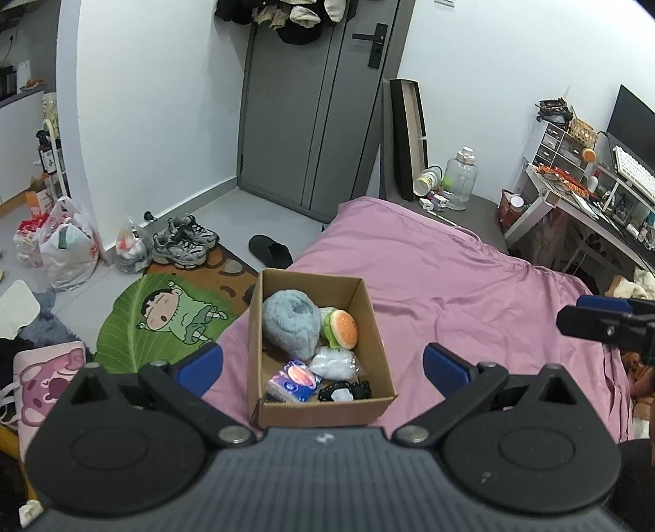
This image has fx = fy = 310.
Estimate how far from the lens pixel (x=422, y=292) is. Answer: 23.5 inches
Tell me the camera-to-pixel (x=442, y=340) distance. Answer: 20.2 inches
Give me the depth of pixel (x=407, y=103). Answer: 38.4 inches
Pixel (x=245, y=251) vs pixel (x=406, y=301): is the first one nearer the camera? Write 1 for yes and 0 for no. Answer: 0
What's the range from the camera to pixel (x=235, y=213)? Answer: 61.5 inches
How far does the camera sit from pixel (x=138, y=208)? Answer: 46.1 inches
